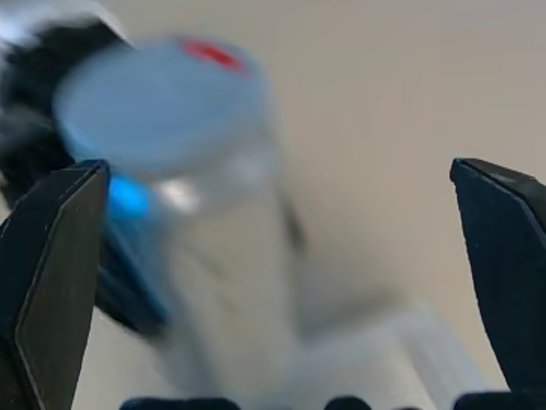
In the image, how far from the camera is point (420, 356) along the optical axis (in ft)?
0.914

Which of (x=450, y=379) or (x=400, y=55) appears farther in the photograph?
(x=400, y=55)

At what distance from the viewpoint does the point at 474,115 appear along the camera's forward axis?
38.4 centimetres

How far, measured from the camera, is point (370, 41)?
0.453 m

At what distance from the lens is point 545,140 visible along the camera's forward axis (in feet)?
1.187

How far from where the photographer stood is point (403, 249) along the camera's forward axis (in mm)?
321

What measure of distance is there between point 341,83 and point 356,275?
0.163 metres

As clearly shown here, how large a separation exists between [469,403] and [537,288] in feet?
0.111

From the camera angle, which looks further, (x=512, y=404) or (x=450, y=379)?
(x=450, y=379)

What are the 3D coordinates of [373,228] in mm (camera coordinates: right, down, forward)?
(54, 12, 332)

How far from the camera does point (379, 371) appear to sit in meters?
0.276

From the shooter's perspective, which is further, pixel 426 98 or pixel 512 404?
pixel 426 98

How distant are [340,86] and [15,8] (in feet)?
0.847

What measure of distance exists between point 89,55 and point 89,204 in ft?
0.331

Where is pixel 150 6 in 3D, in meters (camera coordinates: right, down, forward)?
(-0.113, -0.182, 0.528)

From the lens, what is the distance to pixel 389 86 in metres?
0.413

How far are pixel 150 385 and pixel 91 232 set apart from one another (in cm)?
18.9

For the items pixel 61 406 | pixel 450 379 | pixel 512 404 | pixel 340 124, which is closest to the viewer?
pixel 512 404

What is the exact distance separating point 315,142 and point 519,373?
11.49 inches

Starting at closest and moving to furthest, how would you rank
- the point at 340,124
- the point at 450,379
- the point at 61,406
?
the point at 61,406 → the point at 450,379 → the point at 340,124

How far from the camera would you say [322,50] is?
451 millimetres

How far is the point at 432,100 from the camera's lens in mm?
398

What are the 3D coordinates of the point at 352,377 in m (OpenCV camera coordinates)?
(0.035, 0.076, 0.275)
